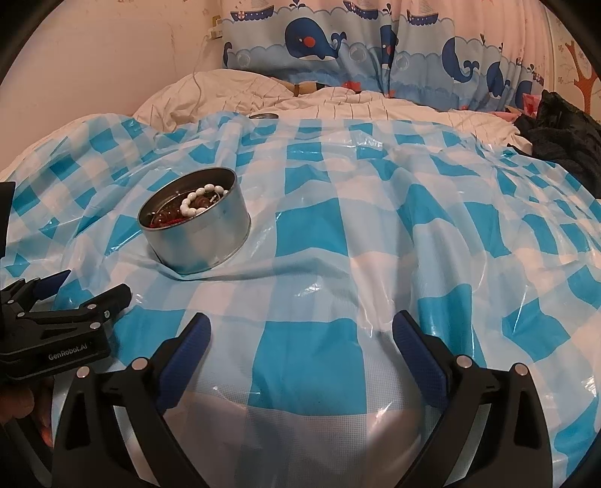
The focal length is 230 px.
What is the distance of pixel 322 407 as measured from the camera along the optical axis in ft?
0.286

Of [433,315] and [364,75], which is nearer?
[433,315]

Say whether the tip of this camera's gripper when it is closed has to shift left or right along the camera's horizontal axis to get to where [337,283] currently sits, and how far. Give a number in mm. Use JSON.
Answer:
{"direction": "right", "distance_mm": 22}

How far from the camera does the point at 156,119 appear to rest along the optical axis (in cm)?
54.4

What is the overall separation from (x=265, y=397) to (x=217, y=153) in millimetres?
359

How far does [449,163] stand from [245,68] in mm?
1048

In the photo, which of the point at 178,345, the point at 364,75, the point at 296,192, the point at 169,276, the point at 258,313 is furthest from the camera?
the point at 364,75

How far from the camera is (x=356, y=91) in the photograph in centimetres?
80.3

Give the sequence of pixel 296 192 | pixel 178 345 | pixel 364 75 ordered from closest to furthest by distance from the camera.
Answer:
pixel 178 345 < pixel 296 192 < pixel 364 75

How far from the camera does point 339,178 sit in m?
0.254

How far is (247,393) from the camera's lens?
0.309ft

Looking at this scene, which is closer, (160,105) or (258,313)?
(258,313)

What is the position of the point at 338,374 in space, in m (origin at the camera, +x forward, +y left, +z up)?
(0.100, -0.018, -0.060)

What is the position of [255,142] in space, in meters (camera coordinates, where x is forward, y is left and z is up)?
(0.413, 0.090, 0.215)

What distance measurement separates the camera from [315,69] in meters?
0.805

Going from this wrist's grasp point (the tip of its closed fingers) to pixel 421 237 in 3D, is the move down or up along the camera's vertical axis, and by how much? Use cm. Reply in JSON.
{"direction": "up", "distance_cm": 4.5}

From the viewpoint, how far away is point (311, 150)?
348mm

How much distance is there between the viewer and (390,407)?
0.268 ft

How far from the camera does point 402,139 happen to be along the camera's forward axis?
1.327 ft

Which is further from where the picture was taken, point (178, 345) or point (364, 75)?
point (364, 75)

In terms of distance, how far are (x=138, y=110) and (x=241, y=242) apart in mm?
821

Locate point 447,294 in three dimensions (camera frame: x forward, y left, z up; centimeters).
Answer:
(10.0, -7.5, -2.2)

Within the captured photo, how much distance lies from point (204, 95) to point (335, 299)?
920 mm

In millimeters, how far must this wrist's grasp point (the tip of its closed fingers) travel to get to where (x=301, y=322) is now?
5

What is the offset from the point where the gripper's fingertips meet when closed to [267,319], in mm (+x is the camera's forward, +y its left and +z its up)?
(4, 21, -4)

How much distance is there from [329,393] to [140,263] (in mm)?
192

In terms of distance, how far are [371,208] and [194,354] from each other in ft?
0.555
